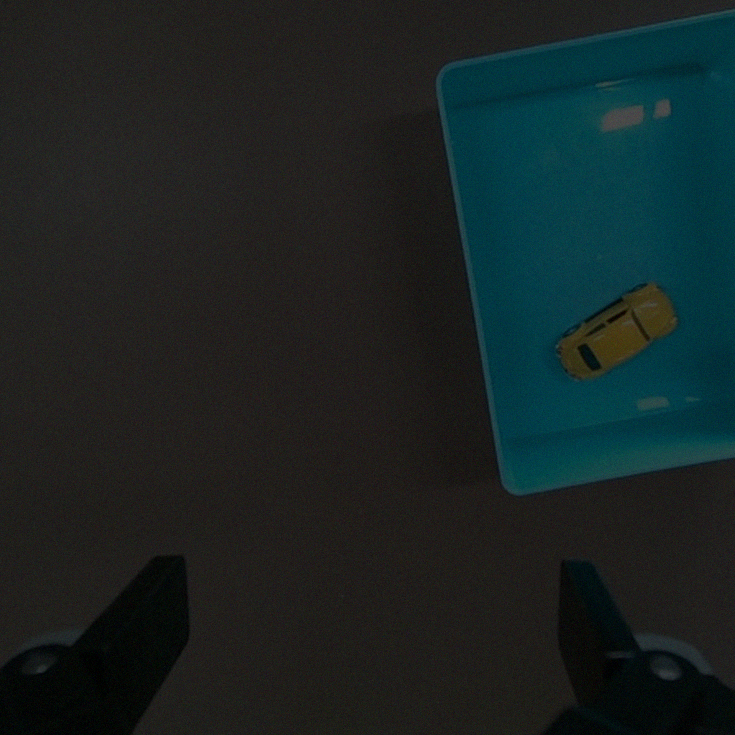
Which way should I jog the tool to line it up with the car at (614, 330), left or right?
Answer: right
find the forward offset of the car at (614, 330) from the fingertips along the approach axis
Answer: 14.6 inches
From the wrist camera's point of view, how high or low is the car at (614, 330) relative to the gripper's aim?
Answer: up by 1.1 inches
